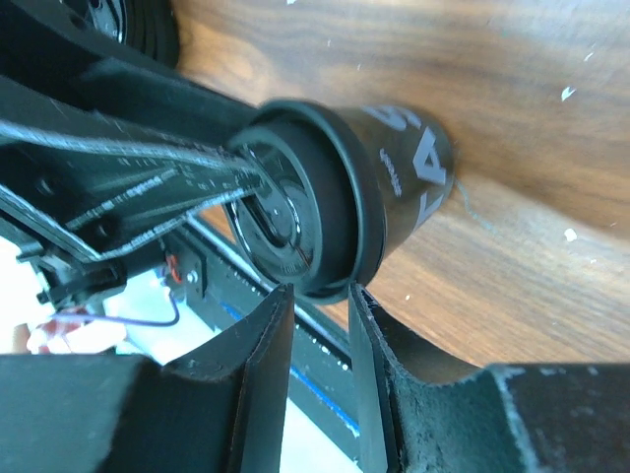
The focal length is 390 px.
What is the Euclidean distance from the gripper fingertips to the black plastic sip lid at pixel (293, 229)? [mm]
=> 26 millimetres
